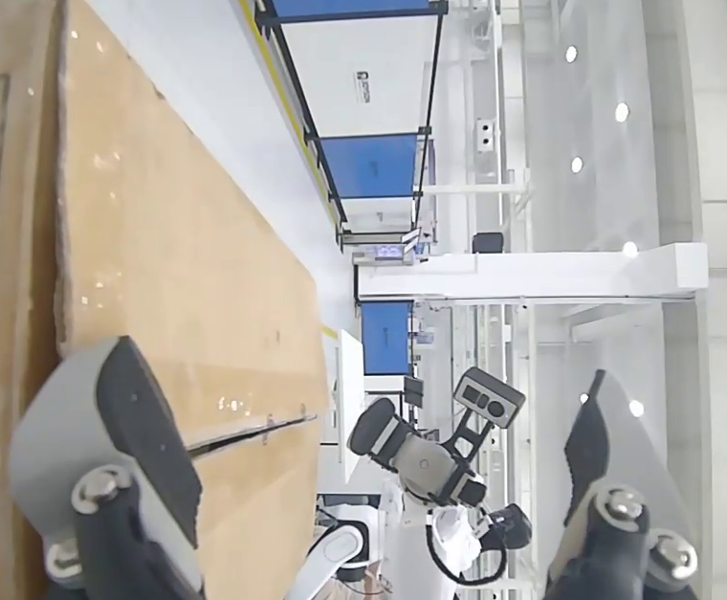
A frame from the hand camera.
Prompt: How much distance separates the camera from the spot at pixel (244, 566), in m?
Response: 0.20 m

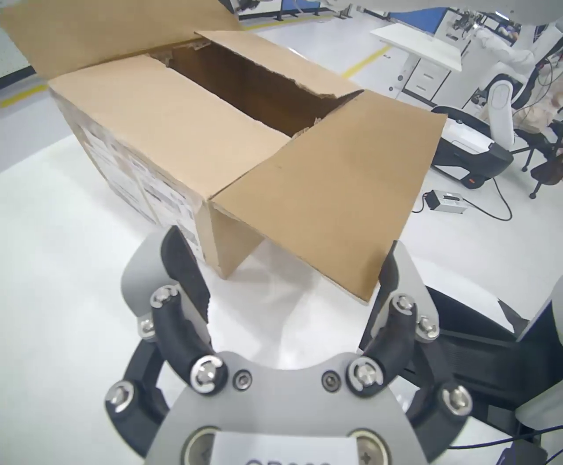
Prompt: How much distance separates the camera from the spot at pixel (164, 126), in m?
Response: 0.18 m

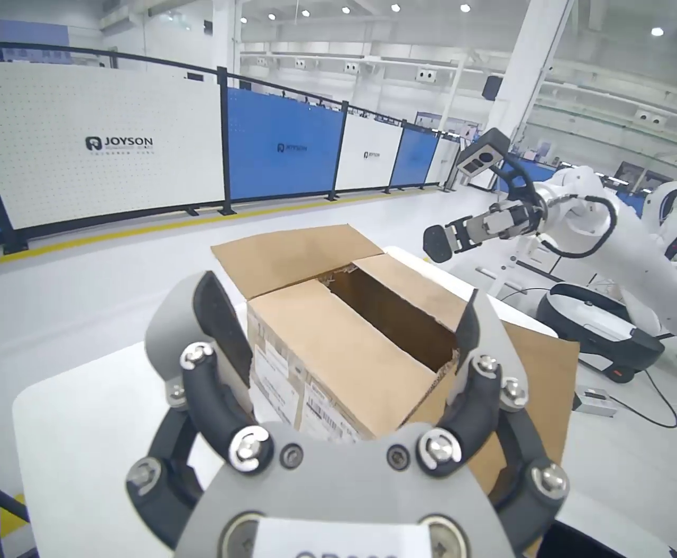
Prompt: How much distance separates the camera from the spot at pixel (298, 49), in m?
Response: 5.47 m

